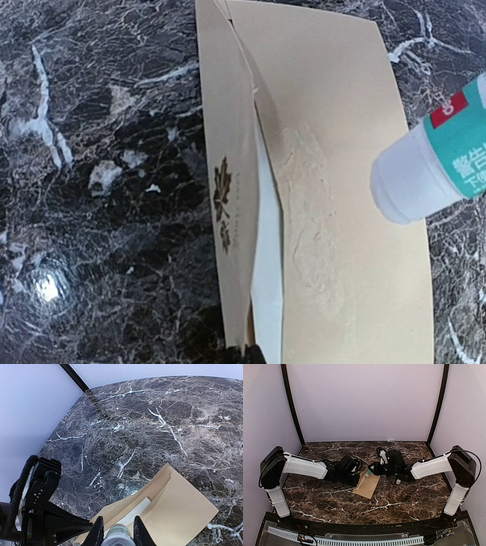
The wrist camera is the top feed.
Is the white letter near (269, 240) on the gripper's right or left side? -> right
The gripper needs to line up with the glue stick near (462, 138); what side-to-side move does that take (centimeters)? Positive means right. -> +4.5
which way in the cam pic up or down so the jaws face the white letter near (269, 240) -> up
How far to go forward till I'm level with the white letter near (269, 240) (centimeters)? -> 5.1
How far does the camera sit from the glue stick near (462, 138) (centimeters)? -> 5.8
